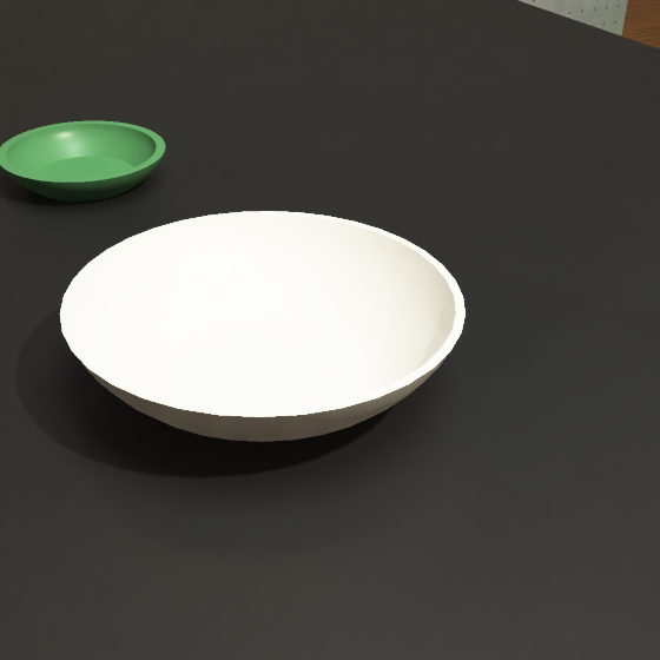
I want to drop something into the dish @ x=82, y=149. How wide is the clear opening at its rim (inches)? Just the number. 2.8
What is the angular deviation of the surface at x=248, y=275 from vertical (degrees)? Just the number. 48
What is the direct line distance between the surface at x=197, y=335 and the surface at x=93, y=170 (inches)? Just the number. 6.5
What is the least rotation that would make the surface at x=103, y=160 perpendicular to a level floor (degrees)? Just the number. 88
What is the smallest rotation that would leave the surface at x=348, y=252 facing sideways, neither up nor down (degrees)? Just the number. 34
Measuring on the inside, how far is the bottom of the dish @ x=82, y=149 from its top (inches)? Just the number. 0.5
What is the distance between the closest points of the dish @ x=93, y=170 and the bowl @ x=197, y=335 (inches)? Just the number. 3.5
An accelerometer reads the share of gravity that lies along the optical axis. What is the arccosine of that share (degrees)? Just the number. 58
